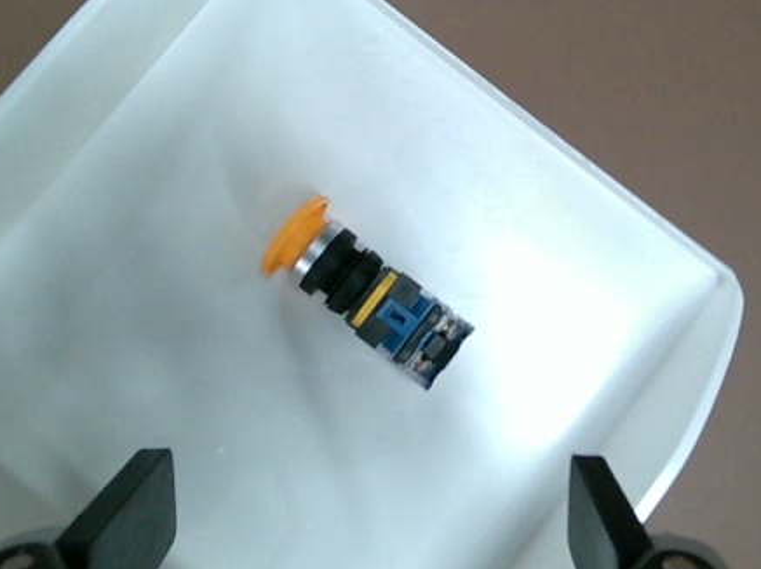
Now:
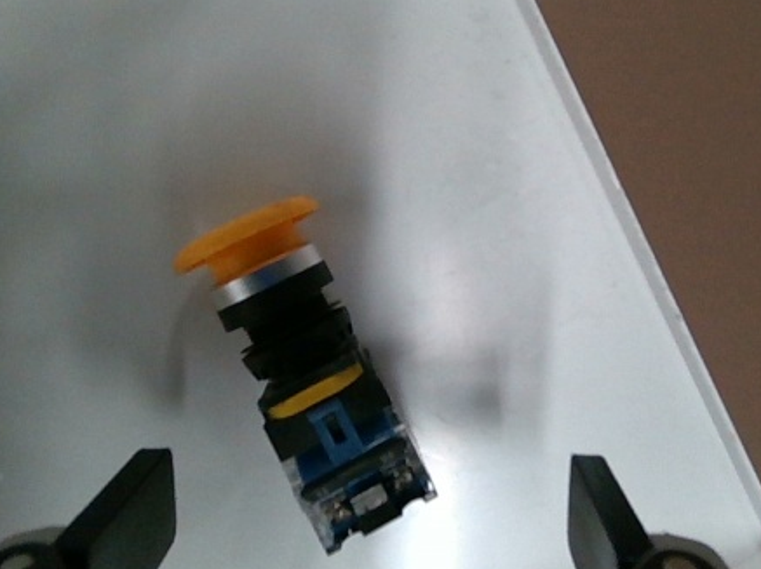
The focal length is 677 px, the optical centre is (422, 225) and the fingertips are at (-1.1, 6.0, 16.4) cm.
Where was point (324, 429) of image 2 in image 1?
[389, 319]
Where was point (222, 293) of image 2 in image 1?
[295, 273]
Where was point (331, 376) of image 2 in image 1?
[378, 286]
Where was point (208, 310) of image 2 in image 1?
[294, 288]
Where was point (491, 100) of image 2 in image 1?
[406, 86]
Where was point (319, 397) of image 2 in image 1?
[377, 300]
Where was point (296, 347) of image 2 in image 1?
[352, 282]
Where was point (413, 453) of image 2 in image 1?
[448, 310]
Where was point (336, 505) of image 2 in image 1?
[419, 360]
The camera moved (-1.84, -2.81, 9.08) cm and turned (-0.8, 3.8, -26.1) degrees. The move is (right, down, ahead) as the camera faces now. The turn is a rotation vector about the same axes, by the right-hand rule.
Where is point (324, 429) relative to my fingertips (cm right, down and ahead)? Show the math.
Same point in image 1: (389, 319)
Lens distortion: small
Without the rotation = (389, 319) rotated by (0.8, -3.8, 26.1) degrees = (309, 276)
Disparity in y = 276 - 429 = -153 px
Pixels from centre = 276 - 225 = 51 px
Depth = (focal length · move down - pixels from centre · move ahead) / disparity = (677 · (-2.81) - 51 · 9.08) / (-153) = (-1902.37 - 463.08) / (-153) = -2365.45 / (-153) = 15.5 cm
Right of the camera = (x - centre x) · depth / focal length = (324 - 422) · 15.5 / 677 = -2.2 cm
Down from the camera = (y - centre y) · depth / focal length = (429 - 225) · 15.5 / 677 = 4.7 cm
Offset = (right, down, depth) - fingertips = (-2.2, 4.7, 15.5) - (-1.1, 6.0, 16.4) = (-1.1, -1.3, -0.9) cm
Is that point where the fingertips would close? maybe
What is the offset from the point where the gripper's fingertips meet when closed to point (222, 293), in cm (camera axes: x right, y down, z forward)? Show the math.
Same point in image 1: (295, 273)
Lens distortion: small
Without the rotation = (295, 273) rotated by (0.8, -3.8, 26.1) degrees = (243, 193)
Disparity in y = 193 - 293 = -100 px
Pixels from centre = 193 - 225 = -32 px
Depth = (focal length · move down - pixels from centre · move ahead) / disparity = (677 · (-2.81) - (-32) · 9.08) / (-100) = (-1902.37 - (-290.56)) / (-100) = -1611.81 / (-100) = 16.1 cm
Right of the camera = (x - centre x) · depth / focal length = (222 - 422) · 16.1 / 677 = -4.8 cm
Down from the camera = (y - centre y) · depth / focal length = (293 - 225) · 16.1 / 677 = 1.6 cm
Offset = (right, down, depth) - fingertips = (-4.8, 1.6, 16.1) - (-1.1, 6.0, 16.4) = (-3.7, -4.4, -0.3) cm
Is that point where the fingertips would close? no
